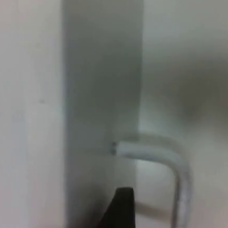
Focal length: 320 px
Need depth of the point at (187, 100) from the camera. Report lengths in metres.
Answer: About 0.136 metres.
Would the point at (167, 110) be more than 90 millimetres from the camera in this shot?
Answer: Yep.
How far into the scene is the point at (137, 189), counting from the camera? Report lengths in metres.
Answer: About 0.154 metres.
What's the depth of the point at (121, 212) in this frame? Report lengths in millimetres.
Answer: About 97 millimetres.
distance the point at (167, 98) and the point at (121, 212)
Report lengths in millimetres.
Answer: About 60 millimetres.
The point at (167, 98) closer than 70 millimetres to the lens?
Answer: Nope.
